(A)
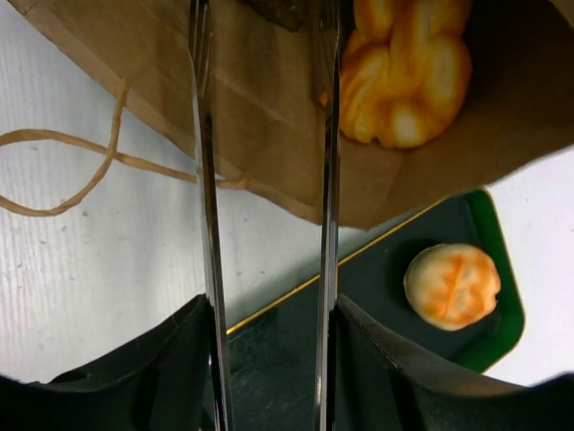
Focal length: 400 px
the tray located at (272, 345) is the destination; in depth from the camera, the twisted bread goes farther
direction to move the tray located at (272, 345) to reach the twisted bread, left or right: right
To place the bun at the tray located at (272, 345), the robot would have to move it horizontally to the left in the image.
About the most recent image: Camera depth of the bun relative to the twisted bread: farther.
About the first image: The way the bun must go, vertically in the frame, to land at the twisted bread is up.
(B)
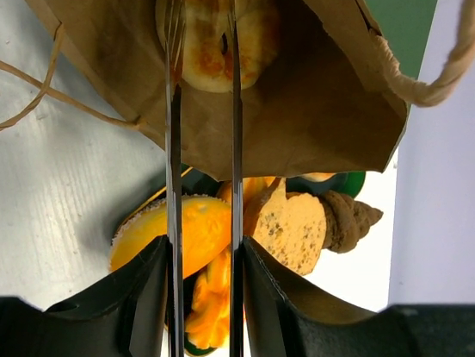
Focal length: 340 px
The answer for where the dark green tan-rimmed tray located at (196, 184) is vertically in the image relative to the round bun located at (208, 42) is down.
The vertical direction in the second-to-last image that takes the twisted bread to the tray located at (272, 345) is down.
